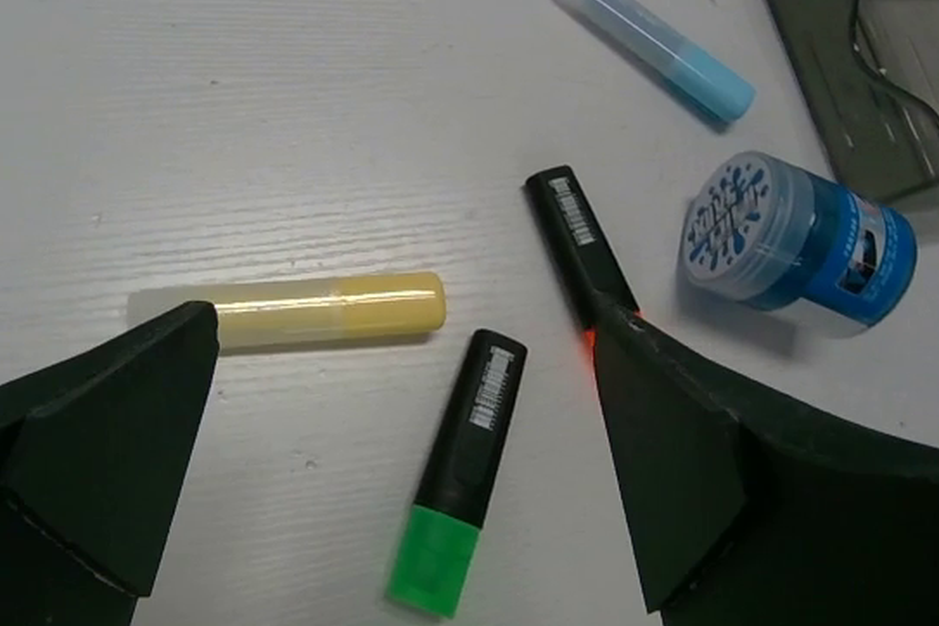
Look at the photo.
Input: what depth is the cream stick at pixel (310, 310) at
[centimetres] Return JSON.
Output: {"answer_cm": 25.3}
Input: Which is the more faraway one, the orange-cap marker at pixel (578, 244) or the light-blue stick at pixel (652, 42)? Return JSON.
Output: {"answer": "light-blue stick"}
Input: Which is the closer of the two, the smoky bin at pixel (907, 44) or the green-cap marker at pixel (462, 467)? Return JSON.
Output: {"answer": "green-cap marker"}
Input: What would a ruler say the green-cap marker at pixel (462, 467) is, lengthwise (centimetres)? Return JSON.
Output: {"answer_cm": 10.5}
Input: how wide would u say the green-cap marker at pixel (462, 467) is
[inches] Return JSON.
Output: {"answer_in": 1.0}
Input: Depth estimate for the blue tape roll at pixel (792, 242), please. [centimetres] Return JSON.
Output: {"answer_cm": 26.8}
